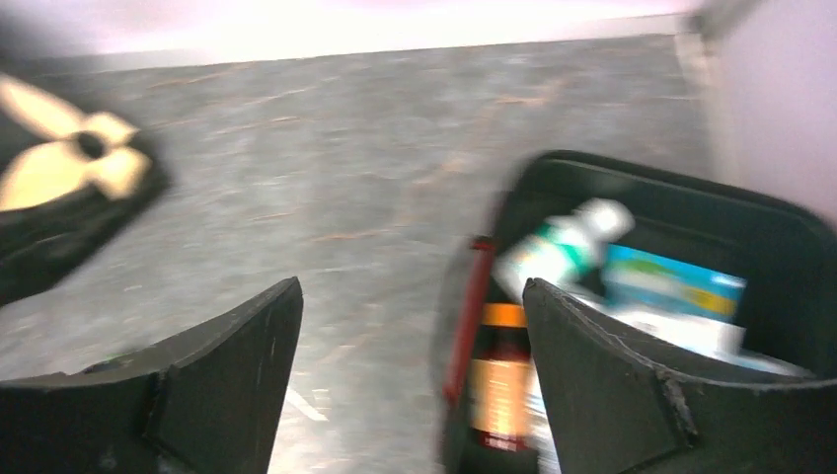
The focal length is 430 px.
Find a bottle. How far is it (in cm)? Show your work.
Pixel: (559, 252)
Edges: (546, 221), (581, 275)
Size in pixels = sqrt((581 - 546)^2 + (275 - 221)^2) = 64 px
Physical size: about 4.7 cm
Depth = focal length * physical size / size in pixels = 430 * 4.7 / 64 = 31.6 cm
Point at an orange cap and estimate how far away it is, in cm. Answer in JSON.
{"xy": [503, 313], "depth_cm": 31.1}
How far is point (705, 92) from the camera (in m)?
0.38
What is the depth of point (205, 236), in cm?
38.2
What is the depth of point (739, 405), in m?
0.05
